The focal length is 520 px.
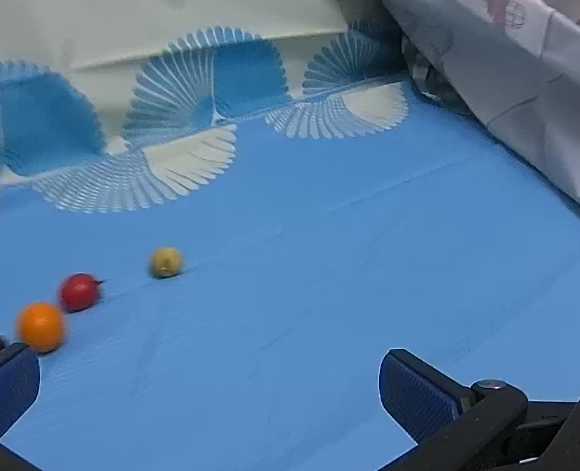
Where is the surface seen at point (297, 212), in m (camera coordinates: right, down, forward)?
(0.008, -0.023, 0.532)

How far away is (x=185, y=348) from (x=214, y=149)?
32.3cm

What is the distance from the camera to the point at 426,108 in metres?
0.767

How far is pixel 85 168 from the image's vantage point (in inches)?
23.42

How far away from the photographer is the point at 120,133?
0.640 meters

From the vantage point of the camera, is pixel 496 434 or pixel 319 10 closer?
pixel 496 434

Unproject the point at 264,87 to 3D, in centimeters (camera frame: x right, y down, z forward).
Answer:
(-3.5, -22.1, 76.5)

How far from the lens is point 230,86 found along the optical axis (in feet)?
2.390

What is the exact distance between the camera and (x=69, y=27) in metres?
0.563

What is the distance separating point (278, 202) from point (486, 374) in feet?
0.934

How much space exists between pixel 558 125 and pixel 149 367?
0.529m

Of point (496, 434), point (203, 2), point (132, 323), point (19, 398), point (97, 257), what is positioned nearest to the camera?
point (496, 434)

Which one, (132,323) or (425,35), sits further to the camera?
(425,35)

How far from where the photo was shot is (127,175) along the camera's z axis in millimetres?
586

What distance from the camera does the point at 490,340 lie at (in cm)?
38.0

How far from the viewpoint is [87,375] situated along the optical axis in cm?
34.6

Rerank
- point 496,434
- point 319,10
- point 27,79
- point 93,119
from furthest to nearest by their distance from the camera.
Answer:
point 319,10 > point 93,119 > point 27,79 > point 496,434

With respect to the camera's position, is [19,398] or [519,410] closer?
[519,410]

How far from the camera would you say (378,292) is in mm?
432

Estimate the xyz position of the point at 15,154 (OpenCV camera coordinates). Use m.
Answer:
(-0.327, -0.098, 0.566)

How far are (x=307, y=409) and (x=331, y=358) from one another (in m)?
0.050

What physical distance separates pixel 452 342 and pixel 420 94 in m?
0.525

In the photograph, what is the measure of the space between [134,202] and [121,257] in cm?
9.7
